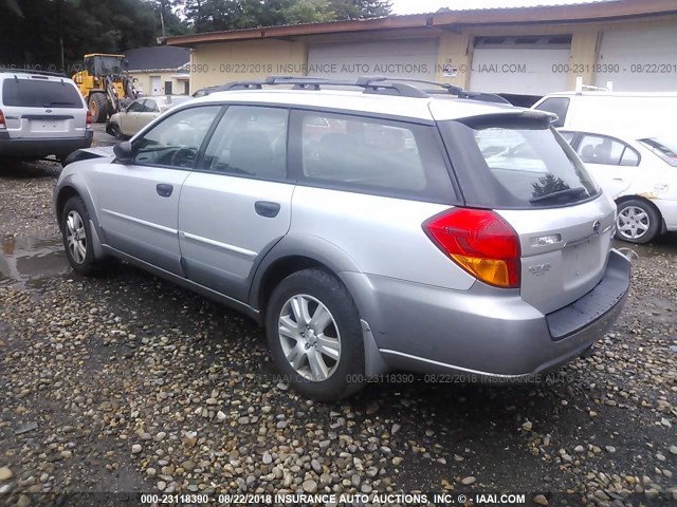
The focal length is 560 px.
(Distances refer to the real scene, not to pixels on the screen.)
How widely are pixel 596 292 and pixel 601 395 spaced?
2.33 ft

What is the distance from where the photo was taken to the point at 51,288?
472cm

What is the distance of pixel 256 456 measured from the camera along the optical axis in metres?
2.72

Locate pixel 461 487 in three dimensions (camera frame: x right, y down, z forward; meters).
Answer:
(0.56, 1.06, 2.56)

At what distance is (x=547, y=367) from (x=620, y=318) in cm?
242

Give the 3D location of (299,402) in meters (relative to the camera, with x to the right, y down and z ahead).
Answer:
(-0.22, 0.84, 3.17)

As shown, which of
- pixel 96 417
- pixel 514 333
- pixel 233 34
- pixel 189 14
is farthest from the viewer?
pixel 189 14

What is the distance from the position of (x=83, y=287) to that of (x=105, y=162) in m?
1.08

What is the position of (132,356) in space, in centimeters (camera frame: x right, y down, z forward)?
(-133, 66, 363)

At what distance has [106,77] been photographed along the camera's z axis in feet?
78.6

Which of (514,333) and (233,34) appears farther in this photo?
(233,34)

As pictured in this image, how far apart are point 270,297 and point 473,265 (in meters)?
1.33

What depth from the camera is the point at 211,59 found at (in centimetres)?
2258

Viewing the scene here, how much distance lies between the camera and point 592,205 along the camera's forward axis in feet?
10.1

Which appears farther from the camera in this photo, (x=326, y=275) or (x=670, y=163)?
(x=670, y=163)

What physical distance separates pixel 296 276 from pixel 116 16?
52272 millimetres

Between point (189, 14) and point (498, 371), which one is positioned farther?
point (189, 14)

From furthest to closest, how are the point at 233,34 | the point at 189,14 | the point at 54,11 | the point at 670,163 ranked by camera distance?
1. the point at 189,14
2. the point at 54,11
3. the point at 233,34
4. the point at 670,163

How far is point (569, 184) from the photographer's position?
3107 mm

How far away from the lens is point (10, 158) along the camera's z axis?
32.3 feet

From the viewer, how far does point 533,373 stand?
8.48ft

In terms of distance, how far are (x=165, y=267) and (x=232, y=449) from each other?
67.0 inches

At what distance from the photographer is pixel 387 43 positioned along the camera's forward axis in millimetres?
16422
